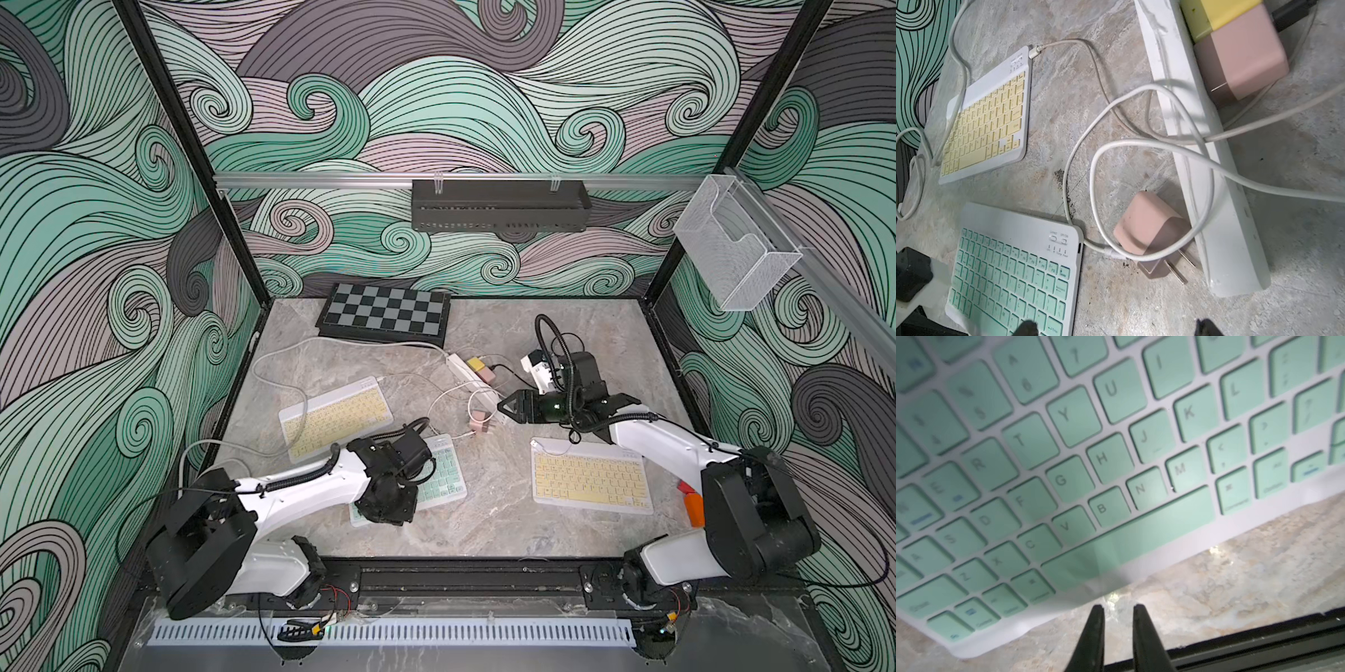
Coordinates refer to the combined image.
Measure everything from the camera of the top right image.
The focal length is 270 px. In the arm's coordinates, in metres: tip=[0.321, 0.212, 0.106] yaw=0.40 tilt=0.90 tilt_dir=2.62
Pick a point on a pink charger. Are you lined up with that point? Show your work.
Pink charger: pixel (1147, 229)
Going straight down, the gripper lands at: (1210, 292)
Gap right in the image ≈ -0.031 m
Gap up in the image ≈ 0.038 m
Image right, in the arm's axes = (cos(yaw), sin(yaw)) = (cos(0.40), sin(0.40)) = (0.921, 0.389)
Image up, in the arm's axes = (-sin(yaw), cos(yaw)) = (-0.389, 0.921)
Move = gap right × image right + gap up × image up = -0.031 × (0.921, 0.389) + 0.038 × (-0.389, 0.921) = (-0.043, 0.023) m
Goal = tip + move = (0.321, 0.212) + (-0.043, 0.023) = (0.278, 0.235) m
Distance to move = √((-0.043)² + 0.023²) = 0.049 m
Lined up (within 0.02 m)? 0.049 ≥ 0.02, so no
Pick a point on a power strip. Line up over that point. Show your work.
Power strip: pixel (1189, 130)
Going straight down, the gripper lands at: (1210, 292)
Gap right in the image ≈ 0.009 m, after correcting for the viewing angle (in raw pixels, the point is left of the landing spot)
Gap up in the image ≈ 0.090 m
Image right, in the arm's axes = (cos(yaw), sin(yaw)) = (cos(0.40), sin(0.40)) = (0.921, 0.389)
Image up, in the arm's axes = (-sin(yaw), cos(yaw)) = (-0.389, 0.921)
Move = gap right × image right + gap up × image up = 0.009 × (0.921, 0.389) + 0.090 × (-0.389, 0.921) = (-0.027, 0.086) m
Goal = tip + move = (0.321, 0.212) + (-0.027, 0.086) = (0.294, 0.298) m
Distance to move = √((-0.027)² + 0.086²) = 0.090 m
Already lined up (within 0.02 m)? 0.090 ≥ 0.02, so no
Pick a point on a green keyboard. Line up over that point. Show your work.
Green keyboard: pixel (1009, 283)
Going straight down, the gripper lands at: (1210, 292)
Gap right in the image ≈ -0.225 m
Gap up in the image ≈ -0.014 m, after correcting for the viewing angle (in raw pixels, the point is above the landing spot)
Image right, in the arm's axes = (cos(yaw), sin(yaw)) = (cos(0.40), sin(0.40)) = (0.921, 0.389)
Image up, in the arm's axes = (-sin(yaw), cos(yaw)) = (-0.389, 0.921)
Move = gap right × image right + gap up × image up = -0.225 × (0.921, 0.389) + (-0.014) × (-0.389, 0.921) = (-0.202, -0.100) m
Goal = tip + move = (0.321, 0.212) + (-0.202, -0.100) = (0.119, 0.112) m
Distance to move = √((-0.202)² + (-0.100)²) = 0.225 m
Already lined up (within 0.02 m)? 0.225 ≥ 0.02, so no
